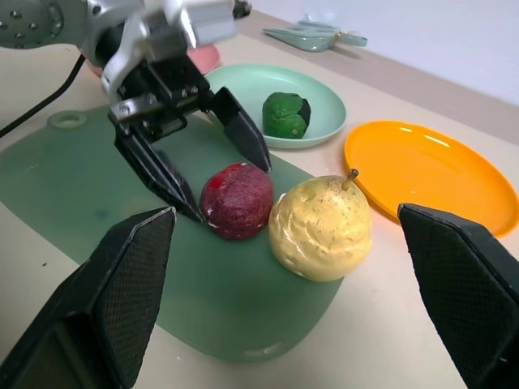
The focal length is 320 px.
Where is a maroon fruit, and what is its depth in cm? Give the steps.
Pixel: (237, 202)
Edge pixels: (236, 164), (236, 239)
Span in the image = 239 - 164 = 75 px
Real span: about 5.9 cm
Distance from the camera = focal length * real span / span in the image = 320 * 5.9 / 75 = 25.2 cm
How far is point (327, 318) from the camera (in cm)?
22.8
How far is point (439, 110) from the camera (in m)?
0.53
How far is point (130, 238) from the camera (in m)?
0.07
